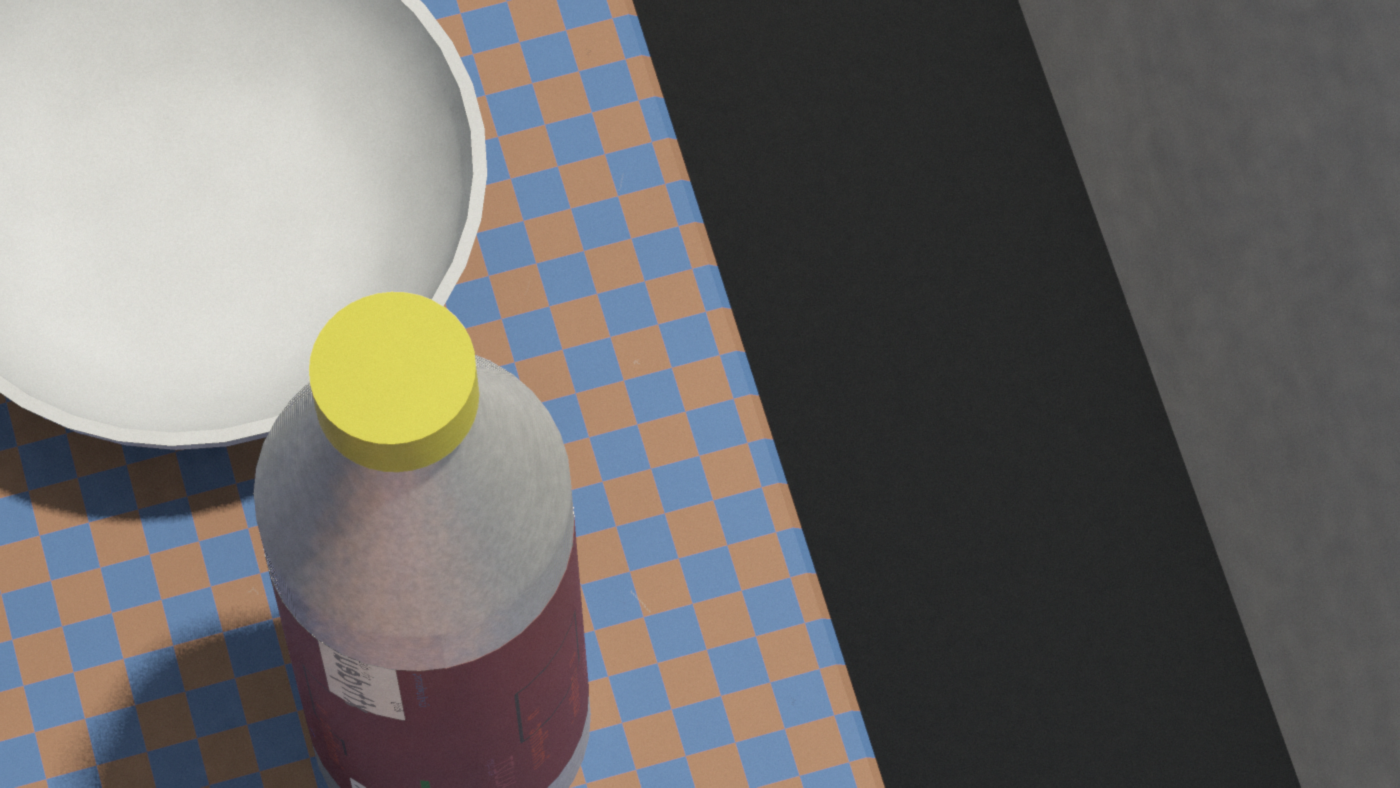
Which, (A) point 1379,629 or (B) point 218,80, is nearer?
(B) point 218,80

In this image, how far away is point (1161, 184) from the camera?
5.232 feet

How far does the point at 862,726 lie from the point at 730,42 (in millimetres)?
777

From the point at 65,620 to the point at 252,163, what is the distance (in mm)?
115

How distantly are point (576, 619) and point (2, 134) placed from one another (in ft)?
0.66

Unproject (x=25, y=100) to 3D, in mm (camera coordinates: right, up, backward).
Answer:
(-152, 66, -1044)

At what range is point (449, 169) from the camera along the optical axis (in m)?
1.03

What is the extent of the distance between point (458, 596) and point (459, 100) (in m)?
0.18

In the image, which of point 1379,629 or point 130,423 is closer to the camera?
point 130,423

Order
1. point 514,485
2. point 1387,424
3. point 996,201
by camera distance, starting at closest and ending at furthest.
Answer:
point 514,485 < point 1387,424 < point 996,201

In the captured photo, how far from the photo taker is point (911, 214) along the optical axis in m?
1.72

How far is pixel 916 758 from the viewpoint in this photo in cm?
163.3

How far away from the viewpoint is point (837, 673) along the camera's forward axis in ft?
3.29

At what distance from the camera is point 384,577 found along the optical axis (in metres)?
0.86

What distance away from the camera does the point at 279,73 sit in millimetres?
1054

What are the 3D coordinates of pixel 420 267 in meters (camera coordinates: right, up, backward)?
(-0.062, 0.028, -1.024)

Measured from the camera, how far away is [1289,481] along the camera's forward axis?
152.2cm

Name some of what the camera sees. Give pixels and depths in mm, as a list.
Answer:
- bottle (425, 559): 858 mm
